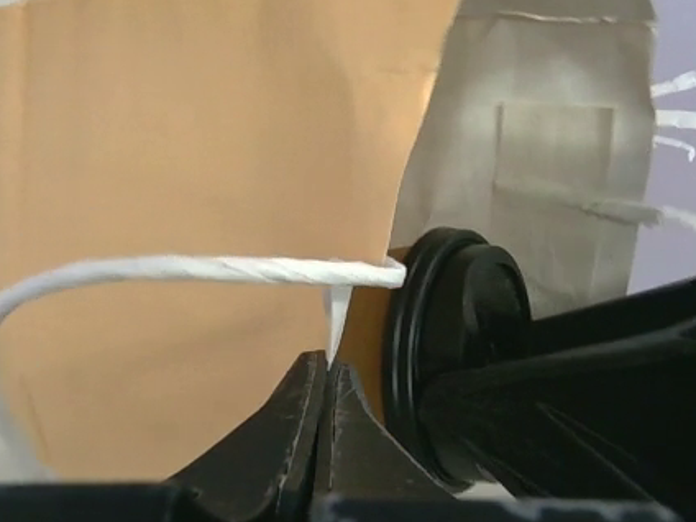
From where the picture was taken, pixel <291, 81> is about 163 millimetres away.
From the viewpoint of this photo, pixel <470, 125> is 247 millimetres away.
The estimated distance from pixel <396, 373> to pixel <291, 81> is 84 millimetres.
